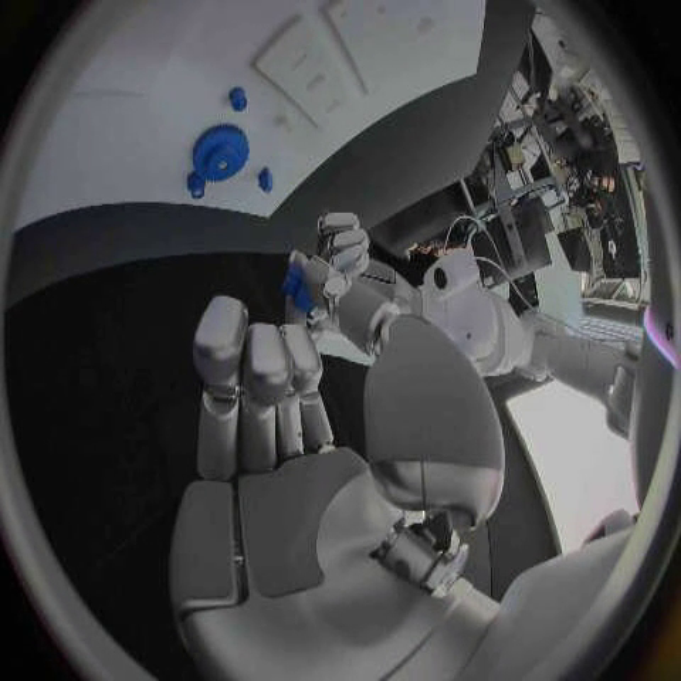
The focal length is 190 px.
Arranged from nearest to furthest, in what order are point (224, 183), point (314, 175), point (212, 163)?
point (212, 163), point (224, 183), point (314, 175)

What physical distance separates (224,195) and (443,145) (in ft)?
1.39

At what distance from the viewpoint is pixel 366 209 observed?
510 mm

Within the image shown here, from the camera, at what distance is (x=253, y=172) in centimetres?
20.2

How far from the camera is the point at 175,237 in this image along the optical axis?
0.22 m

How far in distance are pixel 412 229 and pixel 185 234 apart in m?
1.63

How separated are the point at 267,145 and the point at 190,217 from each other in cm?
14.1

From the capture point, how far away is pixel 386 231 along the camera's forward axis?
4.913 ft

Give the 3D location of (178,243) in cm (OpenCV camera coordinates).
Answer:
(-25.8, -12.7, 23.7)

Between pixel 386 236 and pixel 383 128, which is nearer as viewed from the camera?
pixel 383 128

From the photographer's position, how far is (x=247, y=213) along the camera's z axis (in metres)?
0.29

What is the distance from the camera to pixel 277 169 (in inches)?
8.67

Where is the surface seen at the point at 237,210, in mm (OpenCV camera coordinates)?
(-155, -166, 257)

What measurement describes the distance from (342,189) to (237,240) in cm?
23.7

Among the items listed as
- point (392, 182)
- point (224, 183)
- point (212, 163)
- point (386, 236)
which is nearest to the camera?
point (212, 163)

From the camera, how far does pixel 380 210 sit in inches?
22.05

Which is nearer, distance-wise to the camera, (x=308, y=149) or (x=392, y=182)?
(x=308, y=149)

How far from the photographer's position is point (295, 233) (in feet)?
1.54

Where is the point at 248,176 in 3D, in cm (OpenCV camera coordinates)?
(-11.4, -17.5, 20.6)

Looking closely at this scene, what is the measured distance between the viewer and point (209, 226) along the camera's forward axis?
0.25 m

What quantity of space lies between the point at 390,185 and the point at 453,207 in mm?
1195

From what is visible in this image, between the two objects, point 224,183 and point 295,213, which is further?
point 295,213

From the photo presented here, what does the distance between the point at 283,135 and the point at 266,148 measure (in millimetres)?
24
